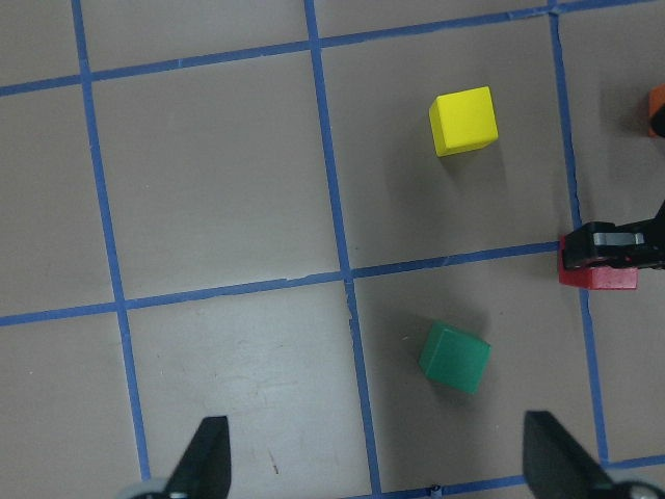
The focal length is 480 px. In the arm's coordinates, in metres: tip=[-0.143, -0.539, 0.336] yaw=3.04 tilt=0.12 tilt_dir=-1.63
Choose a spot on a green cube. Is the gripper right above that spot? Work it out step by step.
Green cube: pixel (453, 358)
Where the gripper would land: (352, 310)
Gap right in the image ≈ 0.093 m
Gap up in the image ≈ -0.040 m
Image right, in the arm's axes = (cos(yaw), sin(yaw)) = (cos(3.04), sin(3.04)) = (-0.995, 0.101)
Image up, in the arm's axes = (-sin(yaw), cos(yaw)) = (-0.101, -0.995)
Move = gap right × image right + gap up × image up = 0.093 × (-0.995, 0.101) + (-0.040) × (-0.101, -0.995) = (-0.088, 0.049) m
New position = tip + move = (-0.143, -0.539) + (-0.088, 0.049) = (-0.231, -0.490) m
Distance to move = √((-0.088)² + 0.049²) = 0.101 m
Lined up (within 0.02 m)? 0.101 ≥ 0.02, so no
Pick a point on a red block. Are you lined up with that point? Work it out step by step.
Red block: pixel (599, 278)
Where the gripper would land: (352, 310)
Gap right in the image ≈ 0.224 m
Gap up in the image ≈ 0.032 m
Image right, in the arm's axes = (cos(yaw), sin(yaw)) = (cos(3.04), sin(3.04)) = (-0.995, 0.101)
Image up, in the arm's axes = (-sin(yaw), cos(yaw)) = (-0.101, -0.995)
Move = gap right × image right + gap up × image up = 0.224 × (-0.995, 0.101) + 0.032 × (-0.101, -0.995) = (-0.226, -0.009) m
New position = tip + move = (-0.143, -0.539) + (-0.226, -0.009) = (-0.369, -0.548) m
Distance to move = √((-0.226)² + (-0.009)²) = 0.226 m
Lined up (within 0.02 m)? 0.226 ≥ 0.02, so no
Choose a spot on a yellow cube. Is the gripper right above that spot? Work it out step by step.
Yellow cube: pixel (462, 120)
Where the gripper would land: (352, 310)
Gap right in the image ≈ 0.103 m
Gap up in the image ≈ 0.179 m
Image right, in the arm's axes = (cos(yaw), sin(yaw)) = (cos(3.04), sin(3.04)) = (-0.995, 0.101)
Image up, in the arm's axes = (-sin(yaw), cos(yaw)) = (-0.101, -0.995)
Move = gap right × image right + gap up × image up = 0.103 × (-0.995, 0.101) + 0.179 × (-0.101, -0.995) = (-0.121, -0.168) m
New position = tip + move = (-0.143, -0.539) + (-0.121, -0.168) = (-0.264, -0.707) m
Distance to move = √((-0.121)² + (-0.168)²) = 0.207 m
Lined up (within 0.02 m)? 0.207 ≥ 0.02, so no
